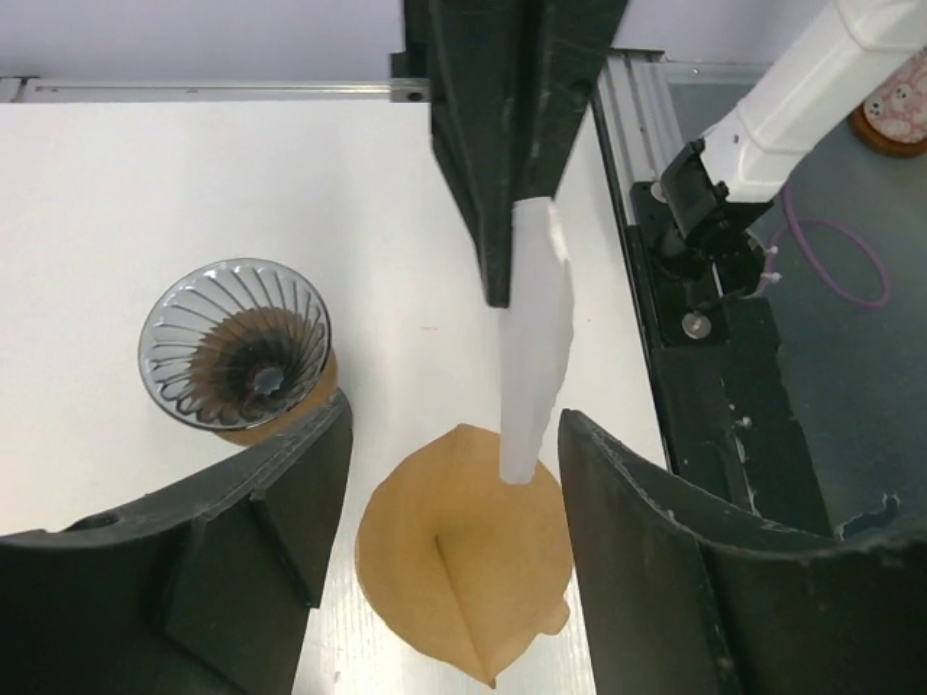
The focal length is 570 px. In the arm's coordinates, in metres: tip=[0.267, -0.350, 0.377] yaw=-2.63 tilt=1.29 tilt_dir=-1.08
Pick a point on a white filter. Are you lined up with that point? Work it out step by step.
White filter: at (526, 377)
Where the gripper would land, going straight down: (441, 510)
Gap right in the image ≈ 0.023 m
Gap up in the image ≈ 0.018 m
Image right, in the arm's axes = (cos(yaw), sin(yaw)) = (cos(-2.63), sin(-2.63)) = (-0.872, -0.490)
Image up, in the arm's axes = (-sin(yaw), cos(yaw)) = (0.490, -0.872)
Move = gap right × image right + gap up × image up = 0.023 × (-0.872, -0.490) + 0.018 × (0.490, -0.872) = (-0.011, -0.027) m
New position = tip + move = (0.267, -0.350) + (-0.011, -0.027) = (0.256, -0.377) m
Length of the move = √((-0.011)² + (-0.027)²) = 0.029 m
Lined up (within 0.02 m)? 0.029 ≥ 0.02, so no
